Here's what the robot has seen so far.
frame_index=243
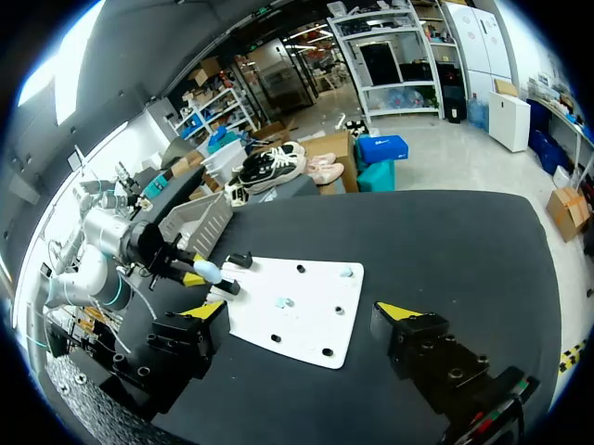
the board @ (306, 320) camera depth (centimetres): 26.0
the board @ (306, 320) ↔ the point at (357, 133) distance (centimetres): 158.3
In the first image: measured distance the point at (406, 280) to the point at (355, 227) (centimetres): 13.9
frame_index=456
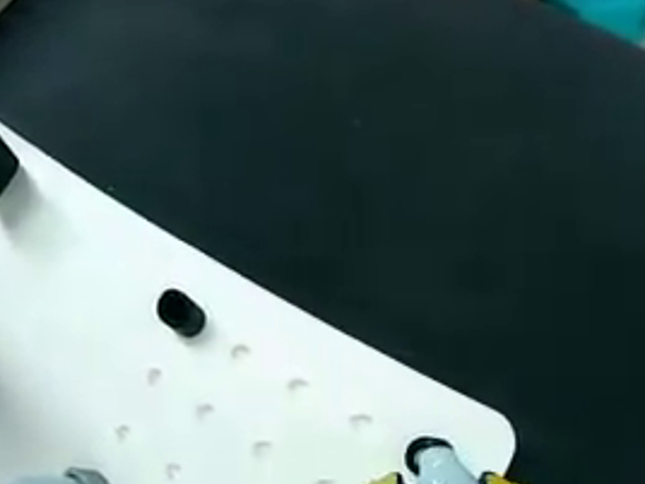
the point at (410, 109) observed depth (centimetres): 18.3
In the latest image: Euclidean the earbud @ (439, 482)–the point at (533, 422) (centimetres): 4.6
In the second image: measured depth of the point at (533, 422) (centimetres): 12.8
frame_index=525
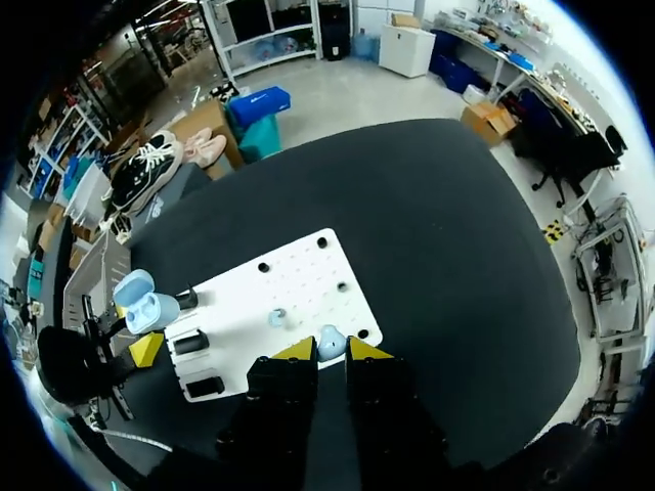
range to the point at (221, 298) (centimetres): 25.8
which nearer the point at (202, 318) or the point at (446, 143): point at (202, 318)
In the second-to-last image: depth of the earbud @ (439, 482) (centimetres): 9.9
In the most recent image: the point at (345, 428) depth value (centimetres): 20.7
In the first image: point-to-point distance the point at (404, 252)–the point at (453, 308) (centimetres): 11.9
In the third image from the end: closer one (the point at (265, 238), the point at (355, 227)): point at (355, 227)
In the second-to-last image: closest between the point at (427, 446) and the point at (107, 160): point at (427, 446)
